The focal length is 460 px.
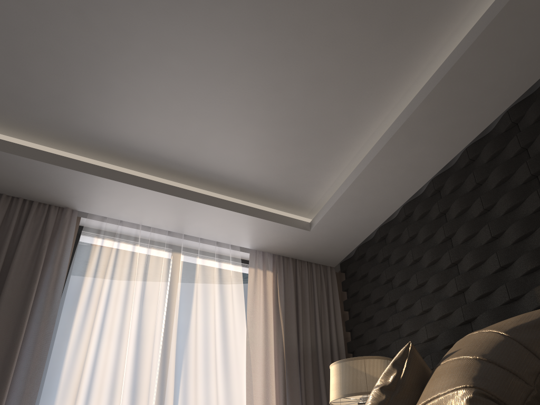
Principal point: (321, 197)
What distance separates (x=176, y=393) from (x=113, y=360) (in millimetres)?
528

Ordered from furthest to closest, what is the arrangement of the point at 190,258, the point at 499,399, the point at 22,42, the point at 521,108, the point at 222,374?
the point at 190,258 → the point at 222,374 → the point at 521,108 → the point at 22,42 → the point at 499,399

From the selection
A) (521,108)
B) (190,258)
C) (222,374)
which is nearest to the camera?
(521,108)

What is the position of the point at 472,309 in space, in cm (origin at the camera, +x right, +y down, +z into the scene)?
(95, 70, 290)

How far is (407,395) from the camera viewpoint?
170 cm

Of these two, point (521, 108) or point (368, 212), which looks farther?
point (368, 212)

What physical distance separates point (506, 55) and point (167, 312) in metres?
3.02

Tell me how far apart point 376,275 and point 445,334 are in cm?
104

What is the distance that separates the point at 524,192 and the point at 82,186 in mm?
2981

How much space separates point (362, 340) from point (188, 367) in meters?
1.49

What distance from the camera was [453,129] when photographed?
3055 millimetres

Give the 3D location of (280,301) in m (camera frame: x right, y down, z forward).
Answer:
(-0.37, 0.94, 4.22)

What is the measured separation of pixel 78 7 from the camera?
2.35 meters

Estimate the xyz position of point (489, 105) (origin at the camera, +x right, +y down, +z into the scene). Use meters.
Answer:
(1.05, -0.58, 2.88)

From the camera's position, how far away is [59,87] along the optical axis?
279 centimetres

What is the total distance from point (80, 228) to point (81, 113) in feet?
3.98

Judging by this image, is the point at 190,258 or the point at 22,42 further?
the point at 190,258

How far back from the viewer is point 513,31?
242 centimetres

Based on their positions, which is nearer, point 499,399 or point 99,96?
point 499,399

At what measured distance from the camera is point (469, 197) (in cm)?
312

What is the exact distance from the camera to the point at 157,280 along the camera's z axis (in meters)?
3.70

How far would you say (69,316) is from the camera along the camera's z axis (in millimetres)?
3262

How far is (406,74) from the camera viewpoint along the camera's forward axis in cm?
287
